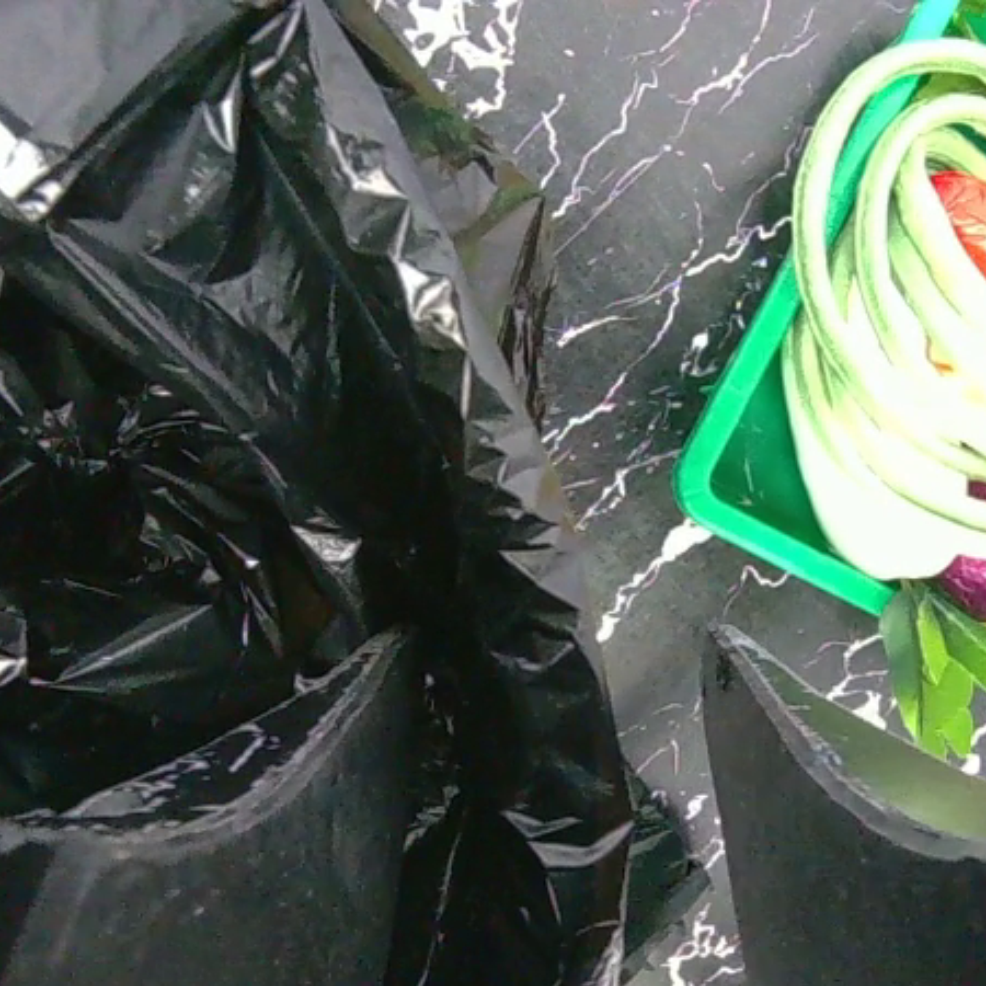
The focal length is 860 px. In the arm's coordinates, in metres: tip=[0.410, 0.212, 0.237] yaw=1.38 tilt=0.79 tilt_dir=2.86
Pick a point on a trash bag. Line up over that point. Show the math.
Trash bag: at (209, 285)
Where the gripper would land: (566, 646)
Offset right in the picture ~ -0.041 m
Offset up in the picture ~ 0.051 m
Picture right, in the arm's axes = (cos(yaw), sin(yaw)) = (cos(1.38), sin(1.38)) = (0.190, 0.982)
Picture up, in the arm's axes = (-sin(yaw), cos(yaw)) = (-0.982, 0.190)
Move = offset right * picture right + offset up * picture up = -0.041 * (0.190, 0.982) + 0.051 * (-0.982, 0.190) = (-0.058, -0.031) m
New position = tip + move = (0.410, 0.212) + (-0.058, -0.031) = (0.352, 0.181) m
Length of the move = sqrt((-0.058)**2 + (-0.031)**2) = 0.066 m
Lined up to begin with (within 0.02 m)? 0.066 >= 0.02, so no
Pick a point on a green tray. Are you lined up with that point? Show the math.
Green tray: at (739, 483)
Where the gripper would land: (566, 646)
Offset right in the picture ~ 0.094 m
Offset up in the picture ~ 0.023 m
Picture right, in the arm's axes = (cos(yaw), sin(yaw)) = (cos(1.38), sin(1.38)) = (0.190, 0.982)
Picture up, in the arm's axes = (-sin(yaw), cos(yaw)) = (-0.982, 0.190)
Move = offset right * picture right + offset up * picture up = 0.094 * (0.190, 0.982) + 0.023 * (-0.982, 0.190) = (-0.005, 0.097) m
New position = tip + move = (0.410, 0.212) + (-0.005, 0.097) = (0.405, 0.309) m
Length of the move = sqrt((-0.005)**2 + 0.097**2) = 0.097 m
Lined up (within 0.02 m)? 0.097 >= 0.02, so no
